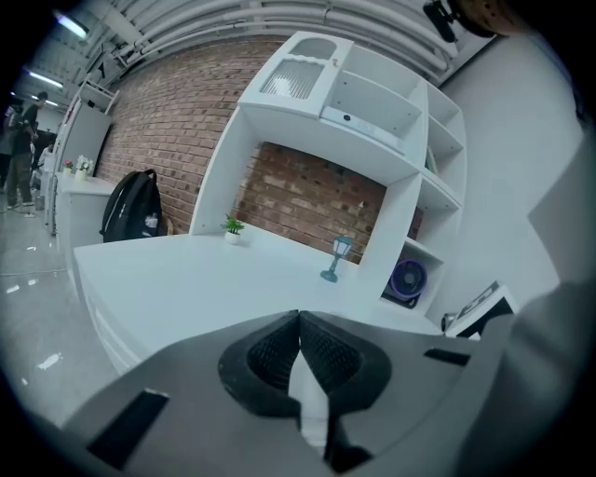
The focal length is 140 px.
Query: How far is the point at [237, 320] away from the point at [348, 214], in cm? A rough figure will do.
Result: about 70 centimeters
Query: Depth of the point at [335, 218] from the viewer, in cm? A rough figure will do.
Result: about 73 centimeters
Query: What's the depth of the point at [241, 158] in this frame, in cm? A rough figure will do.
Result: about 56 centimeters
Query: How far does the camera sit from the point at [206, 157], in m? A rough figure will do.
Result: about 0.70 meters
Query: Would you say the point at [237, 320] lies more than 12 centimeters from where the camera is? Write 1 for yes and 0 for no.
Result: 1
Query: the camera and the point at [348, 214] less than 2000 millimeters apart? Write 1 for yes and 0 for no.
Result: 1
